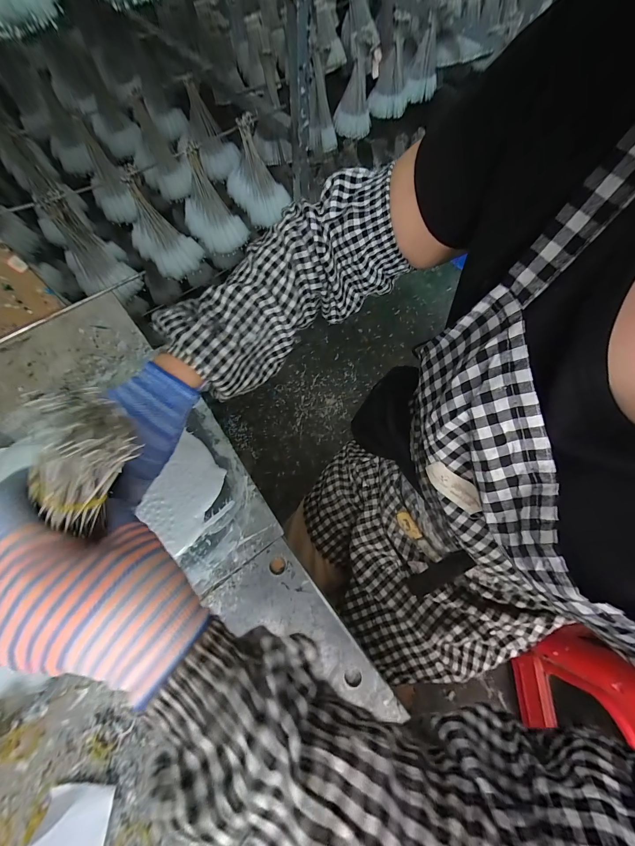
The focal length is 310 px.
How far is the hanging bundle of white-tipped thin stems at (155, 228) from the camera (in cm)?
71.1
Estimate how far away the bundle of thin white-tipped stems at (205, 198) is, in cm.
73.7
